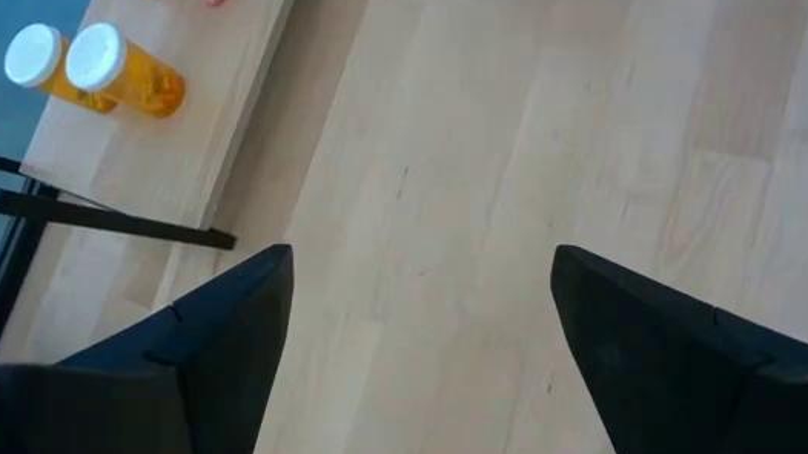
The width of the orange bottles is 3.7 cm.
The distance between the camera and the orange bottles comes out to 31.2 cm.
